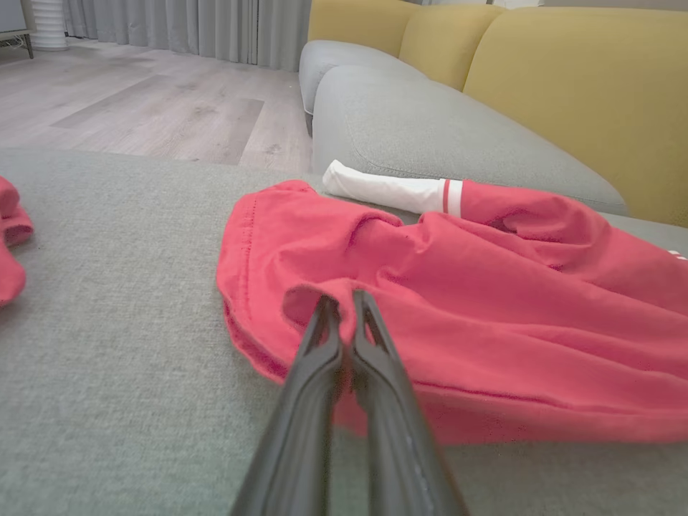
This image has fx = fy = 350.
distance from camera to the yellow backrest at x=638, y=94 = 70.9 cm
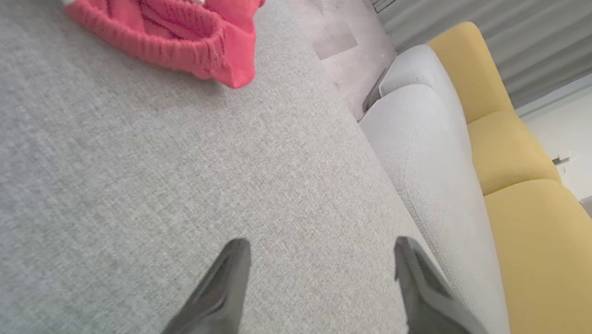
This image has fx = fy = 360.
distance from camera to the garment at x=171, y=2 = 16.8 cm
